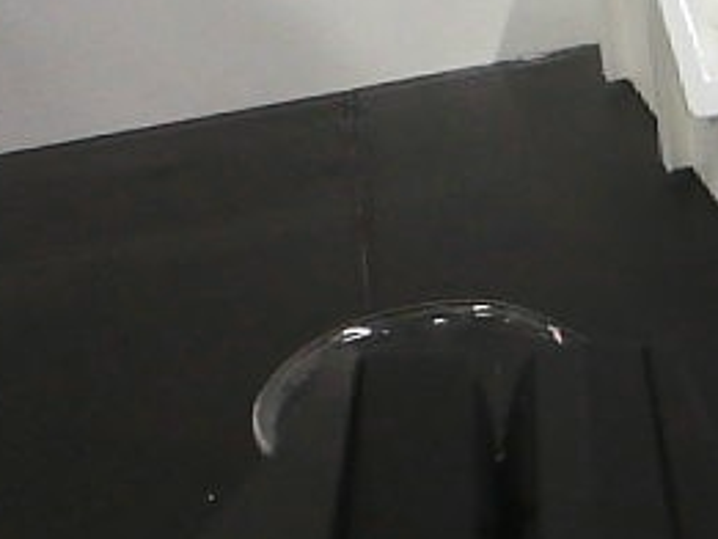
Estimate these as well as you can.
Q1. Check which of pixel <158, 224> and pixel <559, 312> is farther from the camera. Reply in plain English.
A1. It's pixel <158, 224>.

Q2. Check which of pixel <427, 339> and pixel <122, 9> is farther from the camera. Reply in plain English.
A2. It's pixel <122, 9>.

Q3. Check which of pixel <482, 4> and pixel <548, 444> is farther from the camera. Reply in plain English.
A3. It's pixel <482, 4>.

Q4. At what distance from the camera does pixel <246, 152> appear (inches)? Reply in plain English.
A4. 30.1 inches from the camera.

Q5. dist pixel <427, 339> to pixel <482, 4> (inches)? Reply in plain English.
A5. Somewhere around 14.3 inches.

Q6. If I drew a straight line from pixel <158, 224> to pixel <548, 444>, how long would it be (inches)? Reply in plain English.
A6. I'd say 24.1 inches.

